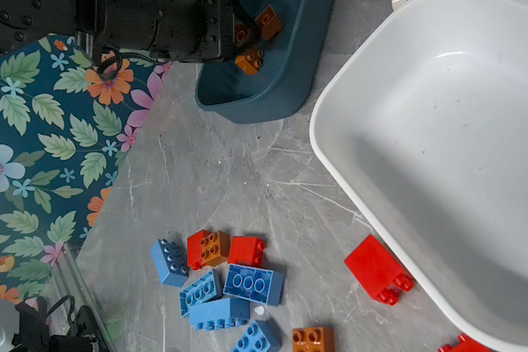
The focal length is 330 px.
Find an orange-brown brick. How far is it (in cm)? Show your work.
Position in the image: (312, 341)
Endpoints: (292, 349), (334, 348)
Apparent span = √((334 - 292)² + (349 - 348)²) = 42 px
Physical span ≈ 3.6 cm
Depth = focal length × physical span / apparent span = 330 × 3.6 / 42 = 28.3 cm
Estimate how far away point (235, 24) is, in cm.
36.8
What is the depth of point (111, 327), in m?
0.535
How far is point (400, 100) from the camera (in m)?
0.319
